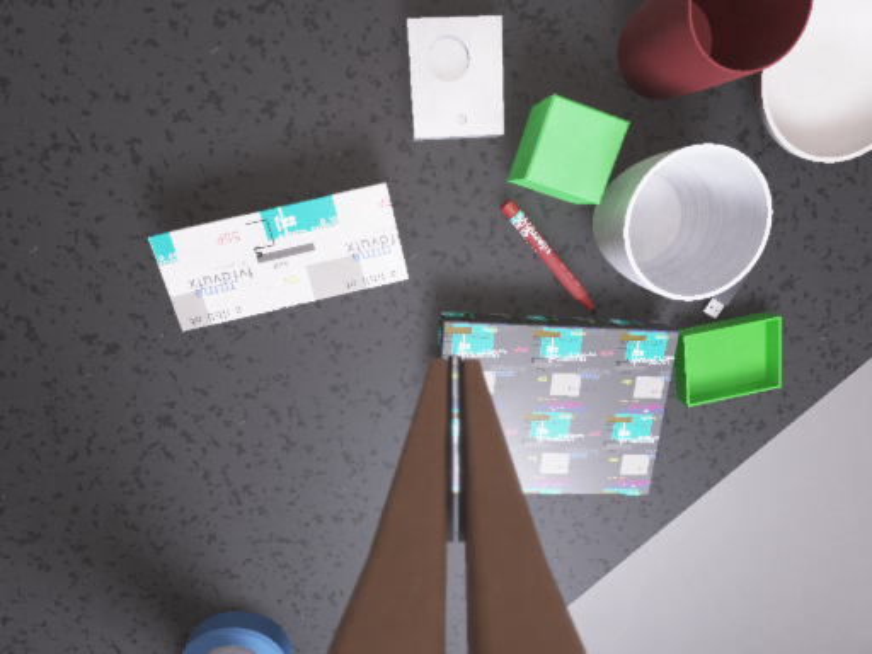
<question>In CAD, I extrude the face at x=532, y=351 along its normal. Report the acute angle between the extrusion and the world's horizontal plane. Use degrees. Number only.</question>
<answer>90</answer>
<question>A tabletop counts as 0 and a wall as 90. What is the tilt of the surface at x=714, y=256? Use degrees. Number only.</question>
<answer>84</answer>
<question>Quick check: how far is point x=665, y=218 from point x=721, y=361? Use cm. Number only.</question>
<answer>13</answer>
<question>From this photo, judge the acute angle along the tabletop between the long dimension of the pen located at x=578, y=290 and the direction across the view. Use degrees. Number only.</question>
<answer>48</answer>
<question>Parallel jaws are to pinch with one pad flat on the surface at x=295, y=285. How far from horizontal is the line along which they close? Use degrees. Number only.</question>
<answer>90</answer>
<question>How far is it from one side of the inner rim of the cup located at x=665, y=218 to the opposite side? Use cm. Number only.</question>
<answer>9</answer>
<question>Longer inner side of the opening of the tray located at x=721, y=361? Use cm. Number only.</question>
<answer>7</answer>
